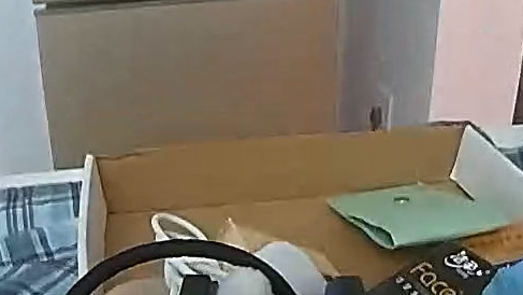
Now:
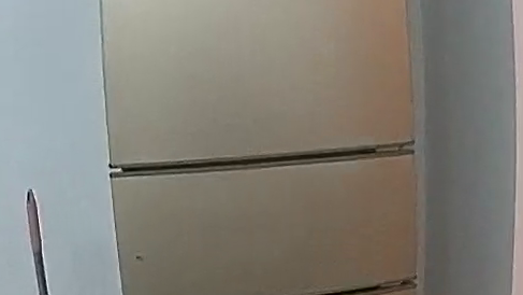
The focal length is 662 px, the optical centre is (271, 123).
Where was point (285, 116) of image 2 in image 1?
out of view
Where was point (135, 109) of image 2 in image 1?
out of view
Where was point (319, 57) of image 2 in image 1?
out of view
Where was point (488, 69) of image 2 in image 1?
out of view
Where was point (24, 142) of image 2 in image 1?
out of view
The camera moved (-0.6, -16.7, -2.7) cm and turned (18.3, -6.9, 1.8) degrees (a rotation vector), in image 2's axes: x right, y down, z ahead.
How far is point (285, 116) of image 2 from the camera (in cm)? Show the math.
In image 1: out of view, so can't triangulate
Depth by eye ≈ 108.8 cm
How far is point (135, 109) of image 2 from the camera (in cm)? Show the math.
In image 1: out of view, so can't triangulate
Depth by eye ≈ 104.5 cm
